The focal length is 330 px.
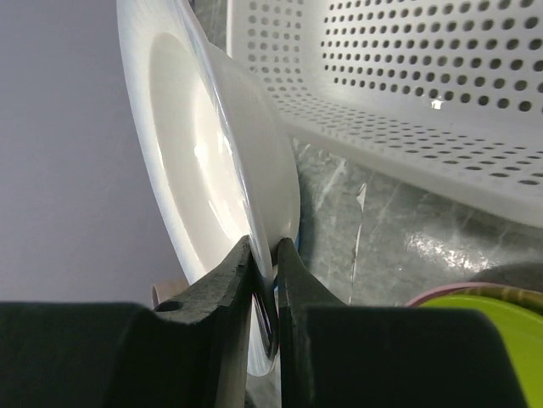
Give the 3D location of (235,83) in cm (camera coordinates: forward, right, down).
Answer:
(12.8, -1.6, -4.6)

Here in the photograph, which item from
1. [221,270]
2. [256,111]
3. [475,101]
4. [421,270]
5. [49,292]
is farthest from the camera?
[49,292]

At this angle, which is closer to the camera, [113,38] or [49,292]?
[113,38]

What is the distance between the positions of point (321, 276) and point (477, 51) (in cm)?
25.6

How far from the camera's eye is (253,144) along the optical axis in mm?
126

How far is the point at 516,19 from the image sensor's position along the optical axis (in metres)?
0.187

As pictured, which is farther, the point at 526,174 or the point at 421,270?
the point at 421,270

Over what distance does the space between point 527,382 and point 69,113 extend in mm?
744

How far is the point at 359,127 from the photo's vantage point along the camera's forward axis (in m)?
0.232

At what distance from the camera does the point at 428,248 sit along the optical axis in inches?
9.97

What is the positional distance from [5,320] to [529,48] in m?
0.245

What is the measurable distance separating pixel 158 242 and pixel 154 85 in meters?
0.619

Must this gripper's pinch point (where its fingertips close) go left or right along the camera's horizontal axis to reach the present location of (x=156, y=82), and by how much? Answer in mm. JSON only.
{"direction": "left", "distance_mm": 70}

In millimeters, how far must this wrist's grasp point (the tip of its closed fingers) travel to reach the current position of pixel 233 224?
90

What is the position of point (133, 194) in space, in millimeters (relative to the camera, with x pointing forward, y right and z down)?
(718, -312, -17)

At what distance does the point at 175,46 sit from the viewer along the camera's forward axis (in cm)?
17.4

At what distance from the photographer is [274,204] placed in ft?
0.433

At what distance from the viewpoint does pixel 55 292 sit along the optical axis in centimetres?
68.5

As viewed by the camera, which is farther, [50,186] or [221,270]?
[50,186]

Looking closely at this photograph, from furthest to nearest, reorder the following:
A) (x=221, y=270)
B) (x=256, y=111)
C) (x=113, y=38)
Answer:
(x=113, y=38) > (x=256, y=111) > (x=221, y=270)

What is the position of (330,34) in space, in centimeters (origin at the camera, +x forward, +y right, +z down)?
(31.7, 5.0, -16.1)

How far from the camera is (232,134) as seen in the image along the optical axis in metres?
0.105

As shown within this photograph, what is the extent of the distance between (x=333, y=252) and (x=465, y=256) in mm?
142

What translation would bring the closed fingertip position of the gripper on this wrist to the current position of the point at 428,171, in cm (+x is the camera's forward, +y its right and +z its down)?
(0.3, 7.4, -3.3)

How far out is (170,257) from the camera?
79.2cm

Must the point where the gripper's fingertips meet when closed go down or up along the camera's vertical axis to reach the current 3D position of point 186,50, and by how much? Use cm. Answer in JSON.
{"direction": "up", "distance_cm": 9.9}

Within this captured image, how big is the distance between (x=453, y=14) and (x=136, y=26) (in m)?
0.198
